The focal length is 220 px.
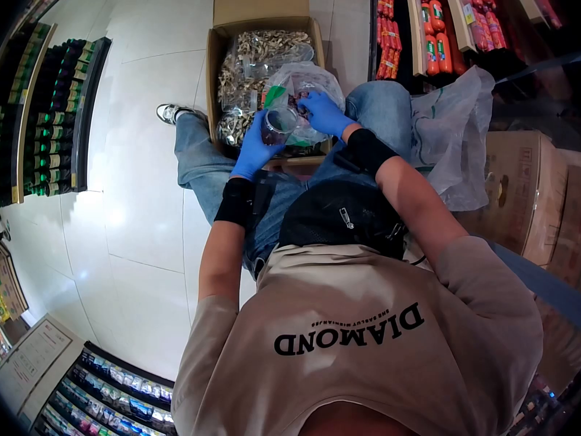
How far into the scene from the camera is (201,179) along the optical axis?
550 millimetres

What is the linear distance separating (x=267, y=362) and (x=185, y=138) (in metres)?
0.73

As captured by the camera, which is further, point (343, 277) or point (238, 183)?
point (238, 183)

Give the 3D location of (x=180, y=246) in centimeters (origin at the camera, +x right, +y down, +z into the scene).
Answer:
(-58.9, 15.0, 108.4)

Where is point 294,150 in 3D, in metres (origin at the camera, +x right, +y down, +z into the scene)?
(0.015, -0.225, 0.726)

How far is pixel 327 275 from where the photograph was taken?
1.110 feet

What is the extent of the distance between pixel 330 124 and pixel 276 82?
19.3 cm

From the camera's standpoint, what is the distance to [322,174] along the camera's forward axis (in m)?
0.50

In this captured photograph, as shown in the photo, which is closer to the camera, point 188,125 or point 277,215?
point 277,215

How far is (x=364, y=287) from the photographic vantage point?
290mm

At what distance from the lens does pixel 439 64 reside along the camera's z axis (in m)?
0.50

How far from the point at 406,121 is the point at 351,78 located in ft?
2.10

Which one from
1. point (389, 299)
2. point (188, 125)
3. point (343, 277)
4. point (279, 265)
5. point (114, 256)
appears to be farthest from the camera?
point (114, 256)

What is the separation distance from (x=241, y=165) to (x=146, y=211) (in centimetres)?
88.3

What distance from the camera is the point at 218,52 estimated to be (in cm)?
61.3

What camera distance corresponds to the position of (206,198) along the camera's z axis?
54.7cm

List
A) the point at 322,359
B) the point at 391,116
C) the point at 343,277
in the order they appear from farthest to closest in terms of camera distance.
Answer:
the point at 391,116
the point at 343,277
the point at 322,359

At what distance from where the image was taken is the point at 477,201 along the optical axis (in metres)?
0.37

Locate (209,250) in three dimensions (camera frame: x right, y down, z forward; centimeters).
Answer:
(-15.4, 6.2, 40.6)

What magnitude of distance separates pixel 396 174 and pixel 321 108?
9.52 inches

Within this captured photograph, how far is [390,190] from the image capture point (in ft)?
1.26

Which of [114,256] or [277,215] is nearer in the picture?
[277,215]

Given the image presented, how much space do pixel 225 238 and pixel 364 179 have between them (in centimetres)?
31.1
